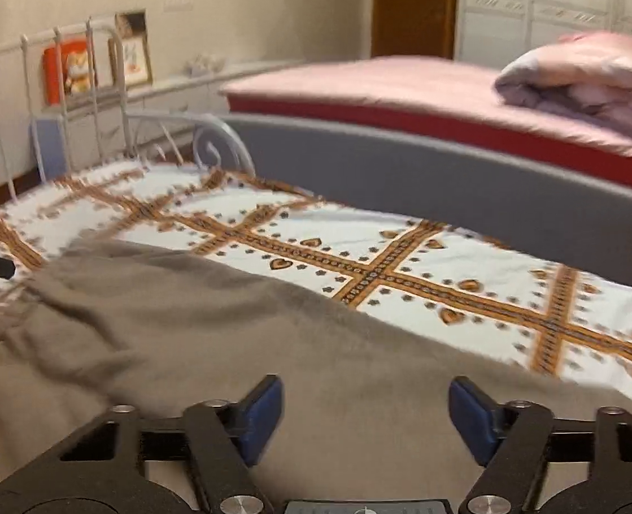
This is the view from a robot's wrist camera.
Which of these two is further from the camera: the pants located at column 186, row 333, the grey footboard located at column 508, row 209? That's the grey footboard.
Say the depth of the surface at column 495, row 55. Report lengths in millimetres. Estimated at 3138 millimetres.
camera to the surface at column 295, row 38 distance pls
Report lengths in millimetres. Looks like 3266 millimetres.
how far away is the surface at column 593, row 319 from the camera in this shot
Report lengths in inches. 14.4 inches from the camera.
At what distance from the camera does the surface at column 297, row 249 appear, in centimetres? Estimated at 50.8 centimetres.
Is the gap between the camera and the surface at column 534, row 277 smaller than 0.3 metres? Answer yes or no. No
